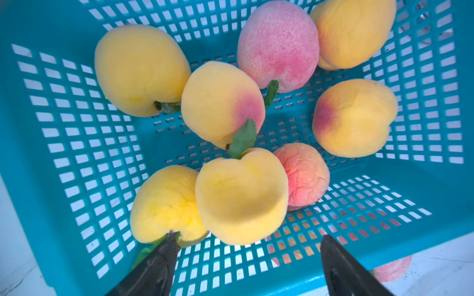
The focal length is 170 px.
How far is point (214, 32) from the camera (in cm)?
18.2
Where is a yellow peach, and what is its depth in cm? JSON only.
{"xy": [240, 197], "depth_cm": 11.1}
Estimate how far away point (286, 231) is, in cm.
17.0
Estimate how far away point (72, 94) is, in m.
0.13
